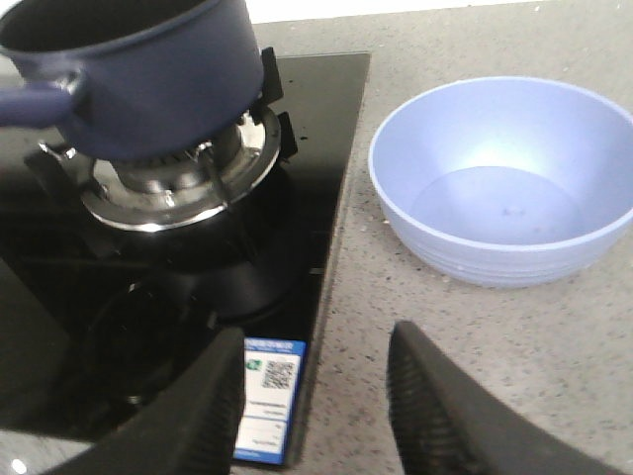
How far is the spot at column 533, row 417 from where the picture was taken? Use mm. ~242 mm
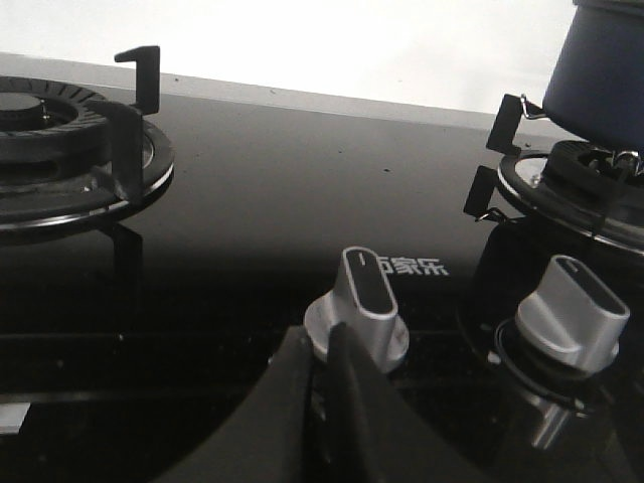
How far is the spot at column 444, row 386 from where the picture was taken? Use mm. ~202 mm
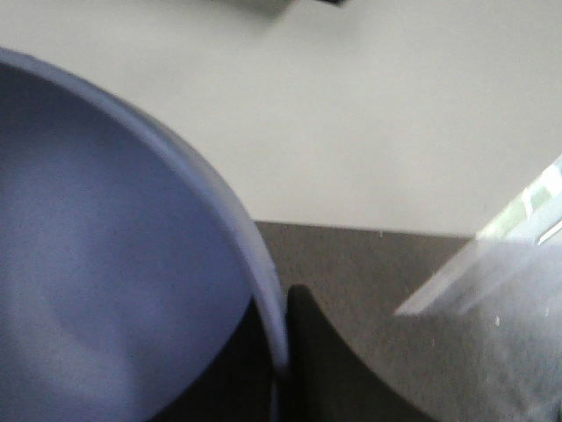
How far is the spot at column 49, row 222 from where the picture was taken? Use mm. ~149 mm
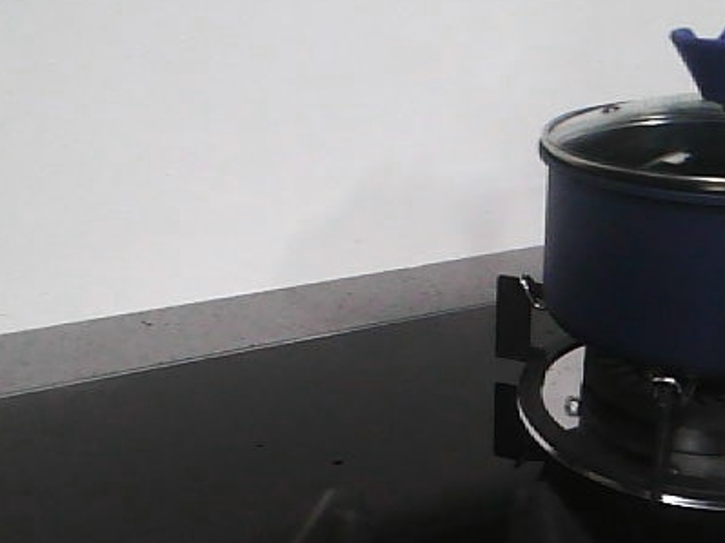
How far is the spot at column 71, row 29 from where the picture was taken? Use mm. ~539 mm
